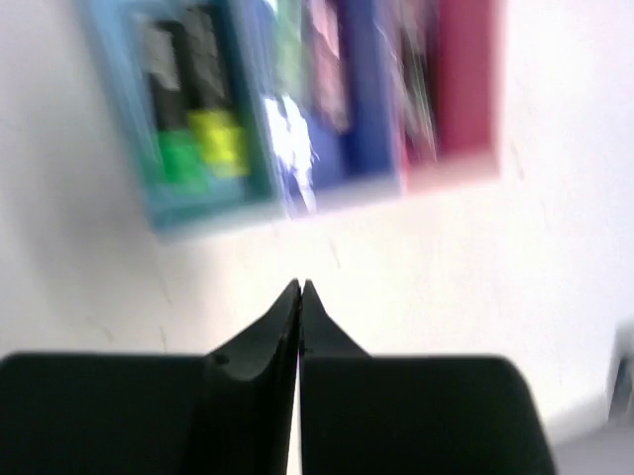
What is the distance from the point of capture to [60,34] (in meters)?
0.223

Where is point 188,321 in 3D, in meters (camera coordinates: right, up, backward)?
(-0.104, -0.063, -0.312)

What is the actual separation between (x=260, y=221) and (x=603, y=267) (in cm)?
41.8

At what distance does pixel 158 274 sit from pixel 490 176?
11.83 inches

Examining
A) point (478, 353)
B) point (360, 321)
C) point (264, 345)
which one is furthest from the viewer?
point (478, 353)

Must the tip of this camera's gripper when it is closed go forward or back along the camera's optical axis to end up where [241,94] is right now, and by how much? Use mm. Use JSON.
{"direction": "forward", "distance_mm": 99}

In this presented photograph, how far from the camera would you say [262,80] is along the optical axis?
0.239m

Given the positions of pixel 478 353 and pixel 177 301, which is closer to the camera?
pixel 177 301

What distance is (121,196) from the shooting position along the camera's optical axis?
0.264m

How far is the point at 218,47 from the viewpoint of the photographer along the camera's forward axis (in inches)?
9.52

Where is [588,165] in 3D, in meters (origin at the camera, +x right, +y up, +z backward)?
(0.278, 0.080, -0.393)

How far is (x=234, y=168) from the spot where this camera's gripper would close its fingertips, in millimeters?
146

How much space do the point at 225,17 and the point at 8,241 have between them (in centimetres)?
20.2

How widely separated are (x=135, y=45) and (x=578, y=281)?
19.60 inches

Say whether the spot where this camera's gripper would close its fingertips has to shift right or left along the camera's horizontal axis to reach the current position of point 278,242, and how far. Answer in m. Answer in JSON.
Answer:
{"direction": "left", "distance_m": 0.025}

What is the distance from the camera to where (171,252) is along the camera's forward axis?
28.8 centimetres

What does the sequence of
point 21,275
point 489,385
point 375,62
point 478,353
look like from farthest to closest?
point 478,353 → point 21,275 → point 375,62 → point 489,385

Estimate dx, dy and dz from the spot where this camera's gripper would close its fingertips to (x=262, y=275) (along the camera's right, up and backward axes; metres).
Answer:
(-0.039, -0.010, -0.169)

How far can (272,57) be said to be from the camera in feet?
0.816

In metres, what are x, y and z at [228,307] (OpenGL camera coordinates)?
(-0.073, -0.052, -0.319)

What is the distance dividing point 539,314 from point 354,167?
0.316m

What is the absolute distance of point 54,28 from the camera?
0.726 ft

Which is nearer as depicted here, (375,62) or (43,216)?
(375,62)

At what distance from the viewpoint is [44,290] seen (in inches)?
10.60

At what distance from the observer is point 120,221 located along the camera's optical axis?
0.884 feet

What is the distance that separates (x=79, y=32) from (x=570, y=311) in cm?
54.6

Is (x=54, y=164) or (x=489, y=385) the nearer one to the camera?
(x=489, y=385)
